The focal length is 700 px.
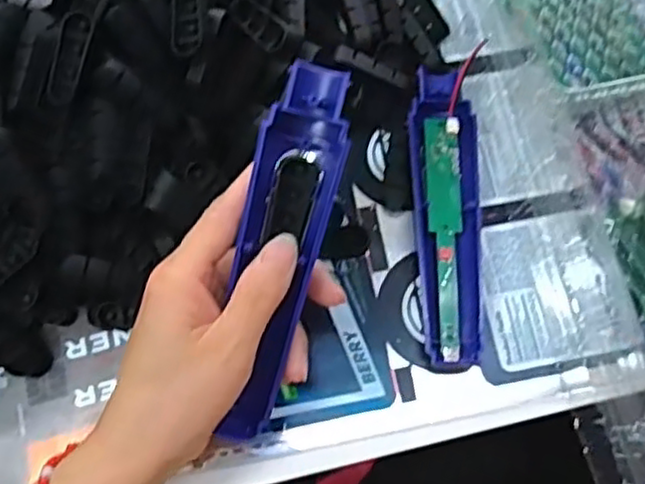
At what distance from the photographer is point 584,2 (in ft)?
1.38

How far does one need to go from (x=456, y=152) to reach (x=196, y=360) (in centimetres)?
19.9

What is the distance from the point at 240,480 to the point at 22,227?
0.18 meters

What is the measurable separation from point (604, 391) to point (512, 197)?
11.8cm

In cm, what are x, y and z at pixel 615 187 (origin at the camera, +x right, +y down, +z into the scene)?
(16.7, -3.1, 39.5)

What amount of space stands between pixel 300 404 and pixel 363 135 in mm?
163

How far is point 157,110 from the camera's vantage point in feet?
1.23

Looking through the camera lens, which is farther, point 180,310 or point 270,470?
point 270,470

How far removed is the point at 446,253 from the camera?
39.1cm

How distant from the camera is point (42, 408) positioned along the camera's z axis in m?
0.39

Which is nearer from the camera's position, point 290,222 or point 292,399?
point 290,222

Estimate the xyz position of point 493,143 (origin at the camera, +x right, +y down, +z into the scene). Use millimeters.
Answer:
(103, -59, 419)

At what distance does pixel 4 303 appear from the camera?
0.38 m

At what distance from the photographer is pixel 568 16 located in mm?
416

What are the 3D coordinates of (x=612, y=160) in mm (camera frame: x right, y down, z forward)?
(166, -47, 397)

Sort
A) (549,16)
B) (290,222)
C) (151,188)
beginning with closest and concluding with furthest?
(290,222), (151,188), (549,16)

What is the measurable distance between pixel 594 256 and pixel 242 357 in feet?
0.70

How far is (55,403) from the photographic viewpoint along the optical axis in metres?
0.39

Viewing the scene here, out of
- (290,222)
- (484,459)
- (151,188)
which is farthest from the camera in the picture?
(484,459)

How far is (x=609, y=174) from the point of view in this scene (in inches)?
15.61

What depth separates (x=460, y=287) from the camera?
0.39m

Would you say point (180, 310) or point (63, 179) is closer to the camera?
point (180, 310)

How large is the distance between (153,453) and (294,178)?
136mm
